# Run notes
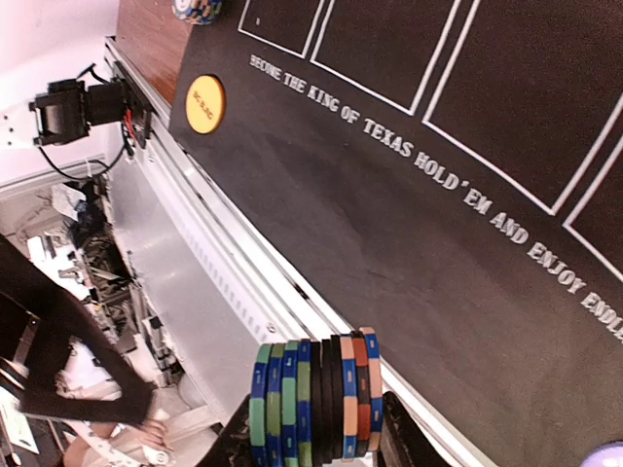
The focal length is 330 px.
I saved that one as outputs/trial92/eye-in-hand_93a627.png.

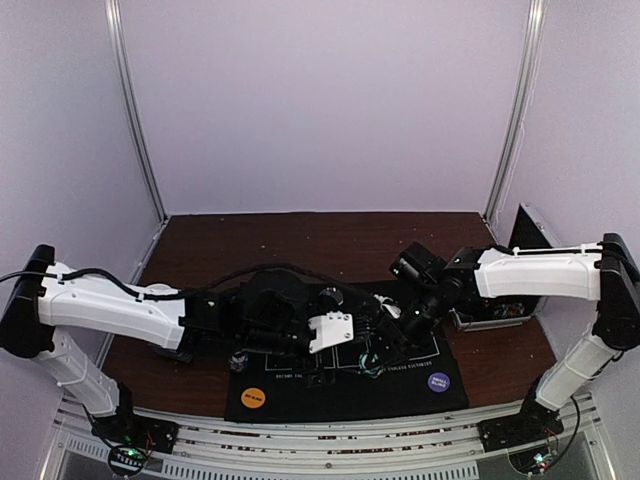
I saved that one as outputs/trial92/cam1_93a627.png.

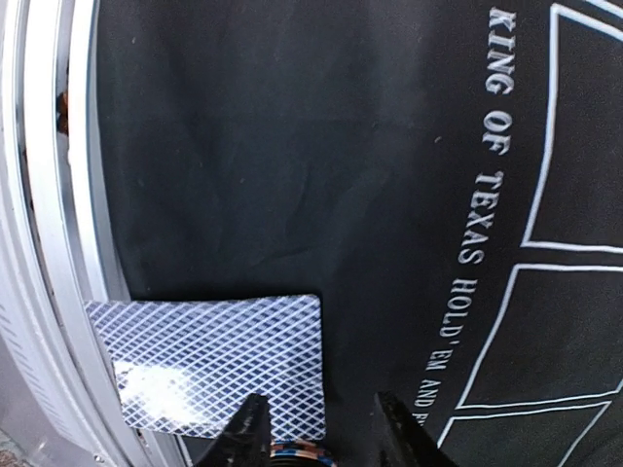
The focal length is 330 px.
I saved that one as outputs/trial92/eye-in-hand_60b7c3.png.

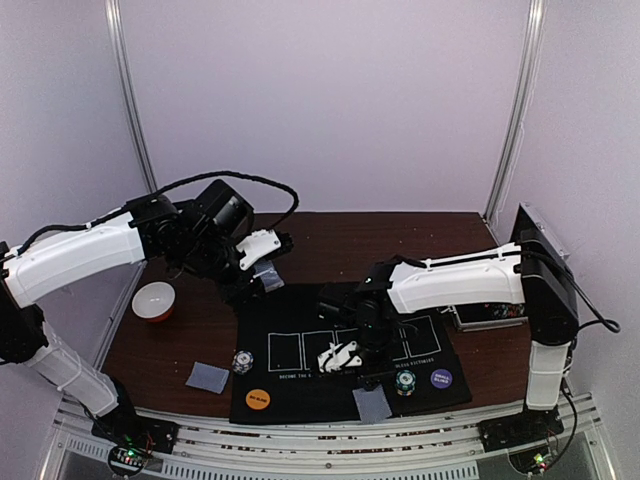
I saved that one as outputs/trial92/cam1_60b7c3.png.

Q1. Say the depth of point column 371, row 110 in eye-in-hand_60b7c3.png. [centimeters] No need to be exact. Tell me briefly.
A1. 8 cm from the camera.

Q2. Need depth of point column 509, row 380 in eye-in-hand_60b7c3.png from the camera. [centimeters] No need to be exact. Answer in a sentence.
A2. The depth is 11 cm.

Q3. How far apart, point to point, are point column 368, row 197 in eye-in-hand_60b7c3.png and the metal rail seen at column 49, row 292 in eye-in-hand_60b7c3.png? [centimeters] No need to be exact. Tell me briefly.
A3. 16 cm or so.

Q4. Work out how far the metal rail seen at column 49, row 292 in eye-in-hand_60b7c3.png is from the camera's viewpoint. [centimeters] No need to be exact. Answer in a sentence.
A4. Its depth is about 13 cm.

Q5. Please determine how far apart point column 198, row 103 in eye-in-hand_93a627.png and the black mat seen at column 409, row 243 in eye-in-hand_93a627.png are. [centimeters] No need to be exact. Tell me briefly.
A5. About 21 cm apart.

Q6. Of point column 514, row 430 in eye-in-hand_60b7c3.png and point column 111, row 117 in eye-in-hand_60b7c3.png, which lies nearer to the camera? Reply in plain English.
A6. Point column 111, row 117 in eye-in-hand_60b7c3.png, by the look of it.

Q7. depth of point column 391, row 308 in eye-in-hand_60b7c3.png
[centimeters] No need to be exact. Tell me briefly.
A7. Depth: 10 cm.

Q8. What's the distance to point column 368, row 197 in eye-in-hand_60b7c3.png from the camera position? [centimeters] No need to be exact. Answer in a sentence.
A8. That's 9 cm.

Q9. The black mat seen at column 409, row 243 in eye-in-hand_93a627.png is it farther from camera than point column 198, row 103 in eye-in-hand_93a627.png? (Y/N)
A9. N

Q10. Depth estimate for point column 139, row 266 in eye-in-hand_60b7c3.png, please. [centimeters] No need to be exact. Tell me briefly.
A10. About 10 cm.

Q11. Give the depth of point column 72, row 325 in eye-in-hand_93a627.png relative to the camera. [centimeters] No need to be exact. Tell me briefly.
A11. Around 11 cm.

